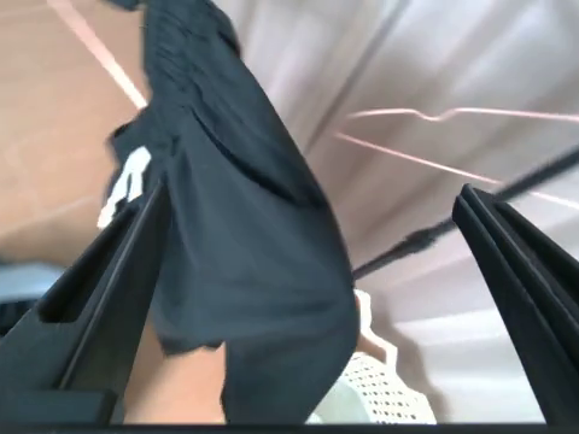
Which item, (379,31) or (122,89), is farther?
(122,89)

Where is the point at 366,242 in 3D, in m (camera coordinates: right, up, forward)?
(0.244, -0.084, 1.250)

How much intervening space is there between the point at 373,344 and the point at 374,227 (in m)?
0.495

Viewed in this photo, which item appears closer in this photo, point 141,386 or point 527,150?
point 527,150

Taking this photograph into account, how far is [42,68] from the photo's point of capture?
1.398 meters

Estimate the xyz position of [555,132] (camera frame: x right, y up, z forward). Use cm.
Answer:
(42.6, 13.6, 62.4)

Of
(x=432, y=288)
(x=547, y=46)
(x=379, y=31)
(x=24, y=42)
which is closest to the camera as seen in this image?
(x=547, y=46)

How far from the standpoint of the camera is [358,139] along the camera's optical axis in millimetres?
1063

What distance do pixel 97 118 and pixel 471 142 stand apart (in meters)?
1.245

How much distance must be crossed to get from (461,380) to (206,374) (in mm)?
764

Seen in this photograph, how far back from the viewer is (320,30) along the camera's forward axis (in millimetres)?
968

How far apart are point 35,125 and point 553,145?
4.817 feet

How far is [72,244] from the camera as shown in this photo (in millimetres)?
1213

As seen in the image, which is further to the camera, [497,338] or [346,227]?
[346,227]

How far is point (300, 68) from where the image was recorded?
109.7cm

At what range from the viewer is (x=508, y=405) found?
3.322 ft

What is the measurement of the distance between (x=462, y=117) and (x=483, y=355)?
0.624 meters

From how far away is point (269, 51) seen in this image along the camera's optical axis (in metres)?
1.169

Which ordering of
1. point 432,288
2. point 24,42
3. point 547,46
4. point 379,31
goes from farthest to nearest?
1. point 24,42
2. point 432,288
3. point 379,31
4. point 547,46

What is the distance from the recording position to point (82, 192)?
1.284m

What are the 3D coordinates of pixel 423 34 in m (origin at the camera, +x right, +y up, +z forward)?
(0.263, 0.357, 0.763)

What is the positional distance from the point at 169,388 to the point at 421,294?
793mm

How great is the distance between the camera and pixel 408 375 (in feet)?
4.547
